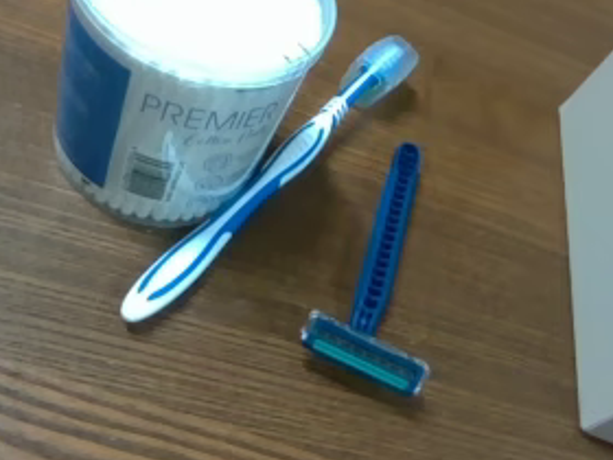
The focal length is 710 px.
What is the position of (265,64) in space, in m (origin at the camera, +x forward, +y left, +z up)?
(0.197, 0.011, 0.046)

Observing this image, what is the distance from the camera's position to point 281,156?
0.881 feet

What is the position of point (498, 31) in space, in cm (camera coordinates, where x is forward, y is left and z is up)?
(39.8, -10.9, 11.3)

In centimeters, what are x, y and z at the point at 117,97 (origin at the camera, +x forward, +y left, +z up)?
(19.7, 5.3, 3.7)

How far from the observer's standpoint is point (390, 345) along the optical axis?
25.7 centimetres

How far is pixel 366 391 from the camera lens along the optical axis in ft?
0.798

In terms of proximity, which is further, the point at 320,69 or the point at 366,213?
the point at 320,69

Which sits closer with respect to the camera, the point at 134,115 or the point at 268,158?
the point at 134,115

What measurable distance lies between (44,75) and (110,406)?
0.428 feet

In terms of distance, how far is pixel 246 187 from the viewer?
25.6cm

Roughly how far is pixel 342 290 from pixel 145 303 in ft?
0.244

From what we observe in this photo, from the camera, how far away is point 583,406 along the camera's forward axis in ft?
0.895

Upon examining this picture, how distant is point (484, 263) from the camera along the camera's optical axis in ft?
0.972

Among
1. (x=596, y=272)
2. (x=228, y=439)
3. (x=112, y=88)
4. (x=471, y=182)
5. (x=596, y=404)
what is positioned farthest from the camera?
(x=471, y=182)

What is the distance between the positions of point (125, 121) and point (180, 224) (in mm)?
54

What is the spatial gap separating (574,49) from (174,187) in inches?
11.58

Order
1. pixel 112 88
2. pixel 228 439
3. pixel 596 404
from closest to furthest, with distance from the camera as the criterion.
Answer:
pixel 112 88, pixel 228 439, pixel 596 404

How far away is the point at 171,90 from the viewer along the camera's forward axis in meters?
0.190

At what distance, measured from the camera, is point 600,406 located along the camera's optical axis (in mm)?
264

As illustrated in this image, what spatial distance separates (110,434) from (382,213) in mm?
132

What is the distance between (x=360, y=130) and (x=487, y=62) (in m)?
0.108

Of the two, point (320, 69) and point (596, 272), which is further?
point (320, 69)

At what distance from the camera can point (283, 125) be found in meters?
0.297
